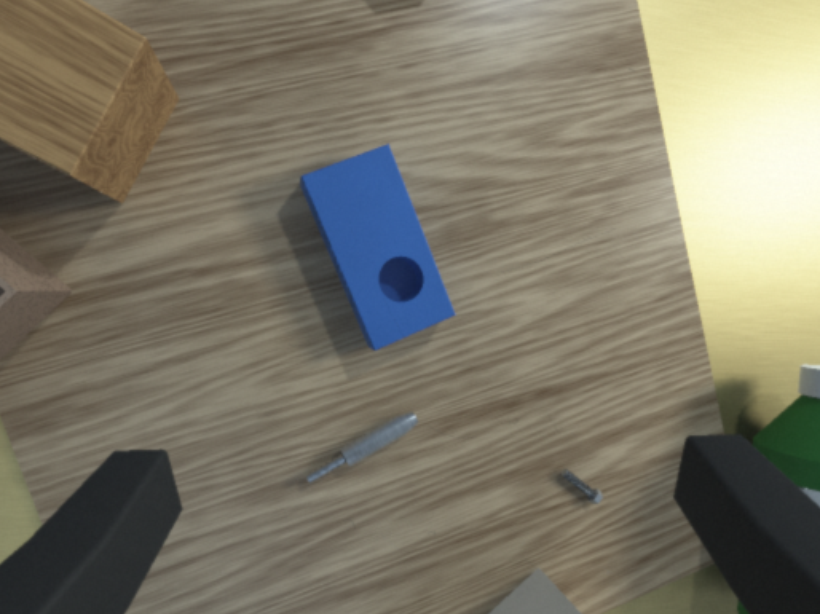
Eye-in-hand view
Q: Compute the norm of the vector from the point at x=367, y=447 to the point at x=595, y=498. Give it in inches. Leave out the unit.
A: 4.5
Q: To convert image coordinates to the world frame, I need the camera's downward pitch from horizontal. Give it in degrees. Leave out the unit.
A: 77
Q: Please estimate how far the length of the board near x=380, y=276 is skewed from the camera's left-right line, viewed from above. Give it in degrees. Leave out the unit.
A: 68
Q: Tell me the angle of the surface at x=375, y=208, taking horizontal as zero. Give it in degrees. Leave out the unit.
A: 0
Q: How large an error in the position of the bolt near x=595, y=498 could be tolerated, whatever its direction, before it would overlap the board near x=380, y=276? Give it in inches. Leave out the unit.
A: 3.7
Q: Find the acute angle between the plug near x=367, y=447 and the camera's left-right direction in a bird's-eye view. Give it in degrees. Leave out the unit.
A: 27
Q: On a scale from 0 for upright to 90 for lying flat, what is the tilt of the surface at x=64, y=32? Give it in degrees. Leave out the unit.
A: 90
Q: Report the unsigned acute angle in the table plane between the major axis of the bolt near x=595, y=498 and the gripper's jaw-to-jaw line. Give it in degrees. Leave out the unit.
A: 41
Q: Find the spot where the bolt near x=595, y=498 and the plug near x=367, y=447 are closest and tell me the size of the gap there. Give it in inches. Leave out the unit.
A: 3.0
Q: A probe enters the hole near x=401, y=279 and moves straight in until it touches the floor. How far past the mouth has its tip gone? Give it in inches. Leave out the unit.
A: 0.5
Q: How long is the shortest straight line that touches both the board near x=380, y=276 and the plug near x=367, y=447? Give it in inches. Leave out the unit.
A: 1.3
